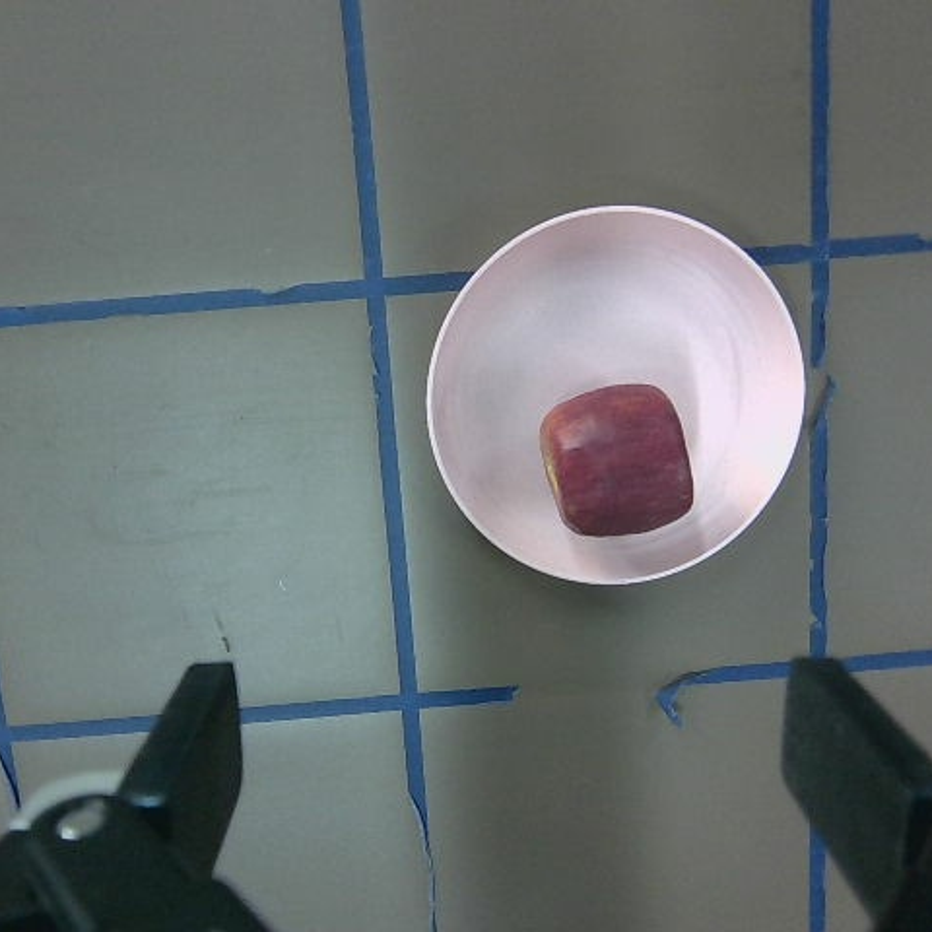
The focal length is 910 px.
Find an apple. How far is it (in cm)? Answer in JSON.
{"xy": [612, 441], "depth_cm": 42.4}
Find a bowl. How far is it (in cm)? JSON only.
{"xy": [608, 296], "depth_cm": 48.2}
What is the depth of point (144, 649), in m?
0.52
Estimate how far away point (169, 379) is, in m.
0.49
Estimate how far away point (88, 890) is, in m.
0.09
